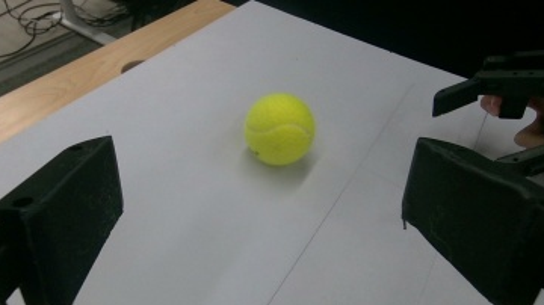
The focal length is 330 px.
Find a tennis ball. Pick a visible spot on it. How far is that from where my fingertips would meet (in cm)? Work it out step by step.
Where the fingertips would meet: pixel (255, 166), depth ~ 10.8 cm
Tennis ball: pixel (280, 123), depth ~ 28.2 cm
Forward = object depth - fingertip depth = 28.2 - 10.8 = 17.4 cm
Right of the fingertips ~ 2.9 cm
Down from the fingertips ~ -4.5 cm
Straight-line distance = sqrt(forward**2 + right**2 + down**2) = sqrt(17.4**2 + 2.9**2 + (-4.5)**2) = 18.2 cm
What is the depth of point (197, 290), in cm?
24.2
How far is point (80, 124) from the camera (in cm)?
34.7
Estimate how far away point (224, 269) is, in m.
0.255
